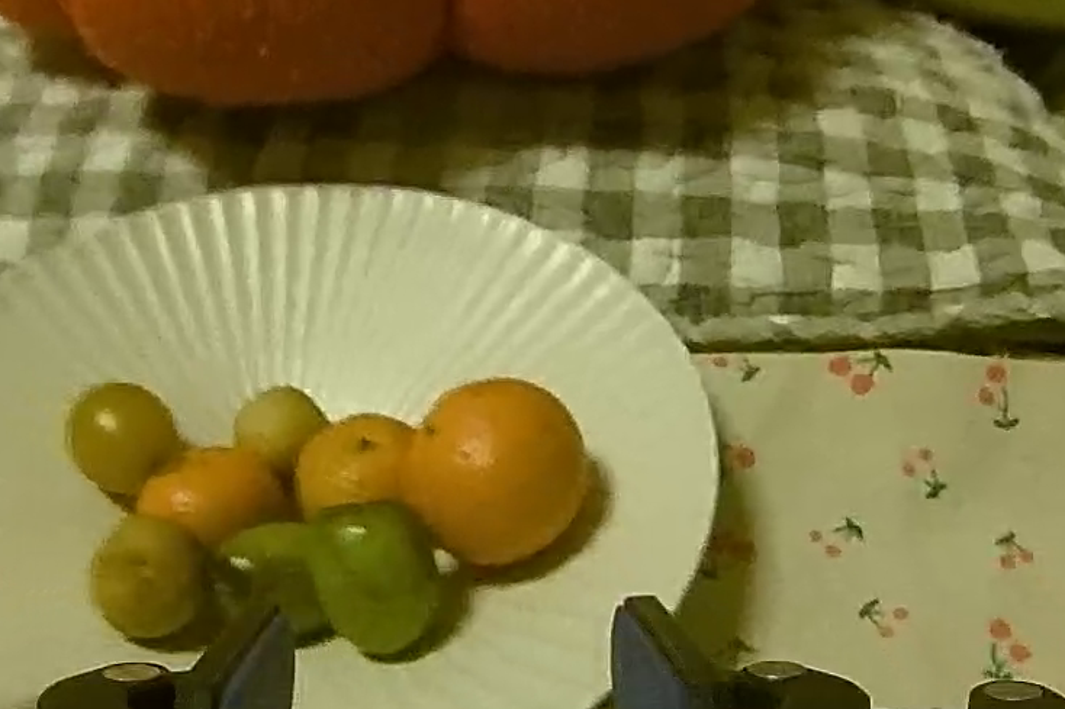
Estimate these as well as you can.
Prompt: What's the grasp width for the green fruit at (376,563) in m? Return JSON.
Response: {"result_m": 0.025}

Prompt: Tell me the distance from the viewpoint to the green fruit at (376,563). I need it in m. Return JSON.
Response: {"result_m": 0.216}

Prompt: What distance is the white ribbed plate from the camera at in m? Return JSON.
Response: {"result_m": 0.310}

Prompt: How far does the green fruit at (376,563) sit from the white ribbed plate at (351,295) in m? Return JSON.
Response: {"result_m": 0.113}

